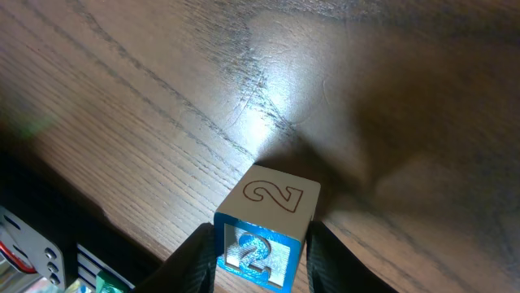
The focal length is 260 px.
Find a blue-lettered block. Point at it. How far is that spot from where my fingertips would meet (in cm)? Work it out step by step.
Where the fingertips would meet: pixel (257, 242), depth ~ 9.5 cm
Blue-lettered block: pixel (264, 212), depth ~ 8.6 cm
Forward = object depth - fingertip depth = 8.6 - 9.5 = -0.9 cm
Right of the fingertips ~ 0.2 cm
Down from the fingertips ~ -1.3 cm
Distance = sqrt(forward**2 + right**2 + down**2) = sqrt((-0.9)**2 + 0.2**2 + (-1.3)**2) = 1.6 cm
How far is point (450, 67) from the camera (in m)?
0.069
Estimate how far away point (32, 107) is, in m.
0.157
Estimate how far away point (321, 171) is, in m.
0.098
